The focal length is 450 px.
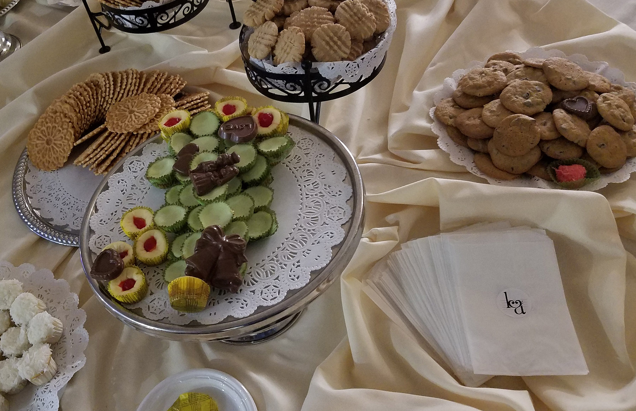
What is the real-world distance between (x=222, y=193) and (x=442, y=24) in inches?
34.3

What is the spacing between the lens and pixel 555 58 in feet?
3.11

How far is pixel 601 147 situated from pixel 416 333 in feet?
1.62

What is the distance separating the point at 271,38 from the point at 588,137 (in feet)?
2.02

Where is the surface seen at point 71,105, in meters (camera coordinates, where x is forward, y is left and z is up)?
(0.94, 0.52, 0.21)

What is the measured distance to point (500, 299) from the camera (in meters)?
0.72

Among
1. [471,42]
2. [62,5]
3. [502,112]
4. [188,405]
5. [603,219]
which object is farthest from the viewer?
[62,5]

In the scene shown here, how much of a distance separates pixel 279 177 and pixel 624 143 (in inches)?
25.6

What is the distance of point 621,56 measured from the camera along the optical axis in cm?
104

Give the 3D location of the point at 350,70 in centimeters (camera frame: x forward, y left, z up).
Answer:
(74, -5, 22)

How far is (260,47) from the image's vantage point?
0.75m

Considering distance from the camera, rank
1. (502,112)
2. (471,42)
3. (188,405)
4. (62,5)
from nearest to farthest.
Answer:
(188,405) → (502,112) → (471,42) → (62,5)

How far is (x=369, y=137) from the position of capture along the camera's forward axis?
1.02 m

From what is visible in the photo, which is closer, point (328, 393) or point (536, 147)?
point (328, 393)

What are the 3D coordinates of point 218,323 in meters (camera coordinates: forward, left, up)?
(0.56, 0.12, -0.15)

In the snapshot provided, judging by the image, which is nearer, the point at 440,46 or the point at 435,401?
the point at 435,401

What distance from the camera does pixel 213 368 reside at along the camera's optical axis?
2.37ft

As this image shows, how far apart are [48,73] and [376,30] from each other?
92cm

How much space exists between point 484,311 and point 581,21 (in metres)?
0.87

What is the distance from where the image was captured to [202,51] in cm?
110

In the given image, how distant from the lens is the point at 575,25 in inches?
45.2

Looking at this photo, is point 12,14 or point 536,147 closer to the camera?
point 536,147

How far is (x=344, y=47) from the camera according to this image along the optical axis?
2.37ft
